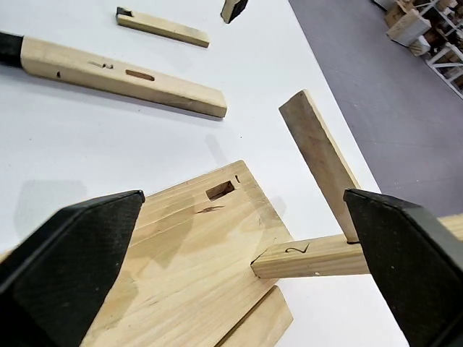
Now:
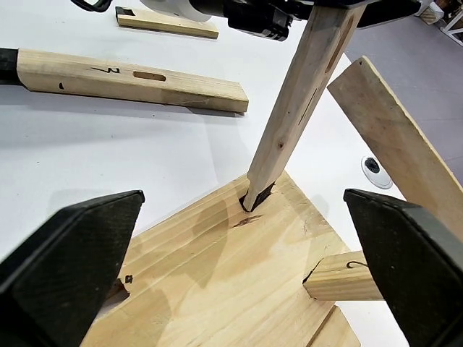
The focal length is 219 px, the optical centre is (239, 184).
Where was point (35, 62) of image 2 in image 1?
[38, 50]
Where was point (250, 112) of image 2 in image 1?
[227, 118]
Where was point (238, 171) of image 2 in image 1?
[208, 167]
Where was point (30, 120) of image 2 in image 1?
[27, 101]
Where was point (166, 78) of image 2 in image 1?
[155, 79]
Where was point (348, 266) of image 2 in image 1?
[286, 251]
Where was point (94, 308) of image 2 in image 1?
on the gripper
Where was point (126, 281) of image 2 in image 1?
hidden
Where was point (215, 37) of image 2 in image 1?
[206, 47]
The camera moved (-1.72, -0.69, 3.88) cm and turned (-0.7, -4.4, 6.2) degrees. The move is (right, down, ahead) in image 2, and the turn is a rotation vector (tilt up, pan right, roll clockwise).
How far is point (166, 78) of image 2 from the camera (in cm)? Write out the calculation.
Match in image 1: (155, 79)
Lens distortion: small
Without the rotation = (155, 79) rotated by (0.7, 4.4, -6.2) degrees = (163, 87)
Parallax in y = 87 - 78 = 9 px, too small to triangulate
Depth ≈ 24.7 cm
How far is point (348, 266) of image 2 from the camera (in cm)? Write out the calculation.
Match in image 1: (286, 251)
Lens distortion: small
Without the rotation = (286, 251) rotated by (0.7, 4.4, -6.2) degrees = (311, 243)
Parallax in x = 311 - 348 = -37 px
Pixels from centre = 311 - 239 = 72 px
Depth = (focal length · move right - pixels from centre · move ahead) / parallax = (219 · (-1.72) - 72 · 3.88) / (-37) = (-376.68 - 279.36) / (-37) = -656.04 / (-37) = 17.7 cm
